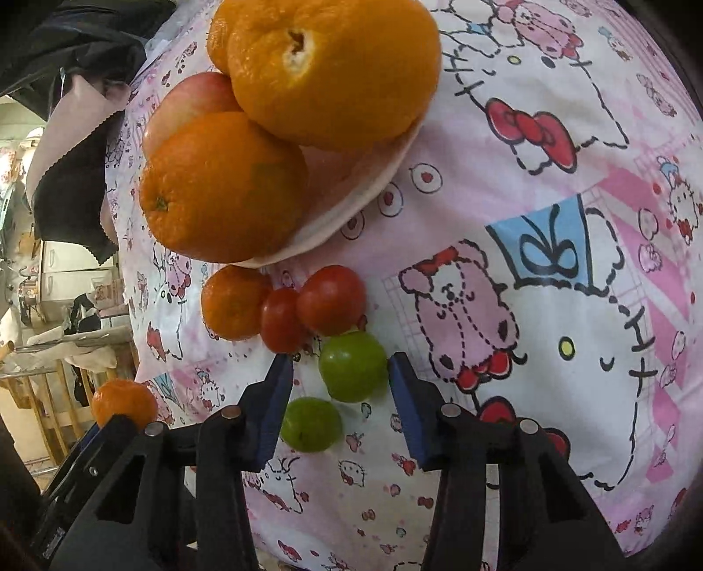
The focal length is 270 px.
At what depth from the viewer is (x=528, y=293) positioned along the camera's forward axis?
8.7 centimetres

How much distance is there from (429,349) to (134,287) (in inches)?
14.31

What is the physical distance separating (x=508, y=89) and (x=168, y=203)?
157 millimetres

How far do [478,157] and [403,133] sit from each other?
0.120 ft

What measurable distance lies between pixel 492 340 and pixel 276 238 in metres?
0.10

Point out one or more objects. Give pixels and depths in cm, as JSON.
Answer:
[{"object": "green fruit", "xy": [354, 367], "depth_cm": 11.2}]

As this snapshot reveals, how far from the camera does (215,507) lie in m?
0.04

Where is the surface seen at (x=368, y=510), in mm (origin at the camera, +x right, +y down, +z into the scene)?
(17, 130, 122)

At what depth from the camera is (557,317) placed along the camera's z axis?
0.264 feet

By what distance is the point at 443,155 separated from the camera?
0.10m

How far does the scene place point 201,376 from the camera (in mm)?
199

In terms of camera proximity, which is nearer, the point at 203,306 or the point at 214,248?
the point at 214,248

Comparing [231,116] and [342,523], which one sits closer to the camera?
[231,116]

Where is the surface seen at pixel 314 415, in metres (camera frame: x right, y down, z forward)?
(-0.013, 0.063, 0.128)

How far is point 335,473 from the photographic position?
13.7 centimetres

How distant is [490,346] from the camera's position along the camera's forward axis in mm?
98

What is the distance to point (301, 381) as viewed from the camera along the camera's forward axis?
153mm

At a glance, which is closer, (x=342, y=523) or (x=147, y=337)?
(x=342, y=523)
